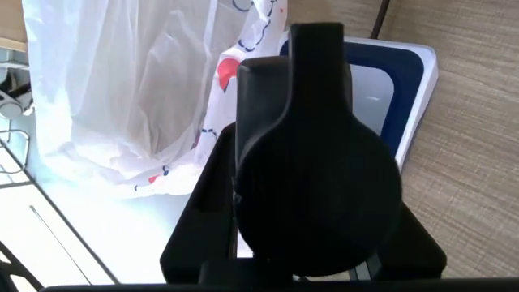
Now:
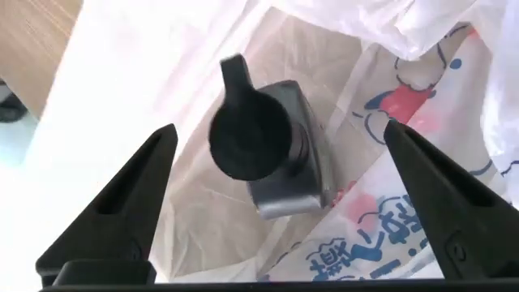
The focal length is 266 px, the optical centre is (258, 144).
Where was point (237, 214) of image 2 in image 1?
[176, 98]
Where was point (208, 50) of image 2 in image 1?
out of view
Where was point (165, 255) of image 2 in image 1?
[145, 141]
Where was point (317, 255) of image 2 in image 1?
hidden
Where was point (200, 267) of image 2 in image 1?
[166, 141]
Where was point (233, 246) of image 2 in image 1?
[179, 119]
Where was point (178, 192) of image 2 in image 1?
[140, 95]
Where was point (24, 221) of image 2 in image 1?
[41, 107]
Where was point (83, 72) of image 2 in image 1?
[36, 13]
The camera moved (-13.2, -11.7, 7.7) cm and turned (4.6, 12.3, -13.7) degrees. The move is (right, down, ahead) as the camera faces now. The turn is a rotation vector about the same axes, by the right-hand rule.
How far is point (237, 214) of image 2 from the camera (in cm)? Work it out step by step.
Match in image 1: (176, 98)
Lens distortion: small
Corrected for the turn = (176, 98) rotated by (-4.6, -12.3, 13.7) degrees = (123, 90)
Disparity in y = 90 - 214 = -124 px
Pixels from centre = 90 - 144 = -54 px
Depth = (focal length × move down - pixels from centre × move ahead) / disparity = (266 × (-11.7) - (-54) × 7.7) / (-124) = (-3112.2 - (-415.8)) / (-124) = -2696.4 / (-124) = 21.7 cm
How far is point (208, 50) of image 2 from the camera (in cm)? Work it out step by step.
Match in image 1: out of view, so can't triangulate
Depth by eye ≈ 15.2 cm
